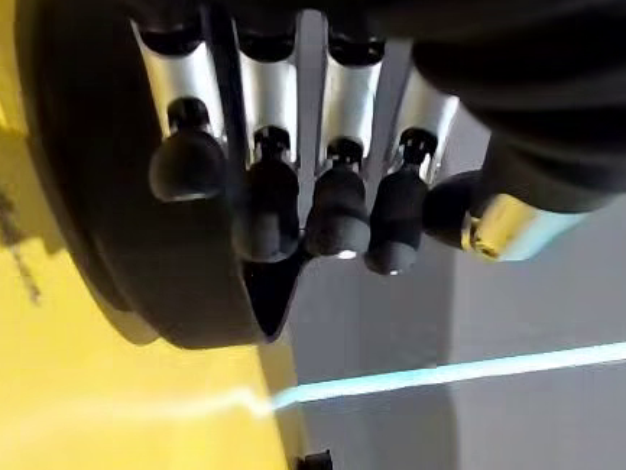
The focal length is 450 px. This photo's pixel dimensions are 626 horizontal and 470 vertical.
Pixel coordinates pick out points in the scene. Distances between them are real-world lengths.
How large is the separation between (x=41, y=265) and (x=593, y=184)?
0.156m

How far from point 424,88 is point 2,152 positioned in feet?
0.413

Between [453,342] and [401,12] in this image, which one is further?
[453,342]

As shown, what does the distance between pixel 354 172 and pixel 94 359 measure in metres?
0.124

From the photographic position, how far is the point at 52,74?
0.161 m

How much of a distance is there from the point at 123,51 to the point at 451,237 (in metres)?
0.124

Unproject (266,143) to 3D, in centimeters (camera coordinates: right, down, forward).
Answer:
(-1.3, -2.5, 12.7)

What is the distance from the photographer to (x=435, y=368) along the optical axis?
0.794 m

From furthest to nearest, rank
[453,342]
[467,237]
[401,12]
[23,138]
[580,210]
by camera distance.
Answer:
[453,342]
[23,138]
[467,237]
[580,210]
[401,12]

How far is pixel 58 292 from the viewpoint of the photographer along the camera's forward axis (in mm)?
156

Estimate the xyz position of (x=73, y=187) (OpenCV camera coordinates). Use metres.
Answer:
(-0.089, -0.017, 0.168)

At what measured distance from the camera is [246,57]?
0.110 m

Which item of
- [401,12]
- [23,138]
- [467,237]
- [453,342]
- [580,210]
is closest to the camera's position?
[401,12]

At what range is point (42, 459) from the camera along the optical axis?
0.438ft

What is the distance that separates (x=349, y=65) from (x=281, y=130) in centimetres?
2.4

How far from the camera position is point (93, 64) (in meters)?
0.159

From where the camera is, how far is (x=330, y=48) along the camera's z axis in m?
0.114

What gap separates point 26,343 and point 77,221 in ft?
0.174

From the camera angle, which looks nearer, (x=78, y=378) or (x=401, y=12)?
(x=401, y=12)

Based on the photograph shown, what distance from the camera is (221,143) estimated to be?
11.8cm

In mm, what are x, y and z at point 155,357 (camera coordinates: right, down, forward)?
(-79, 62, 220)

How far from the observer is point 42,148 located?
16.2 cm

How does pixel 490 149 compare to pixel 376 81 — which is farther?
pixel 376 81
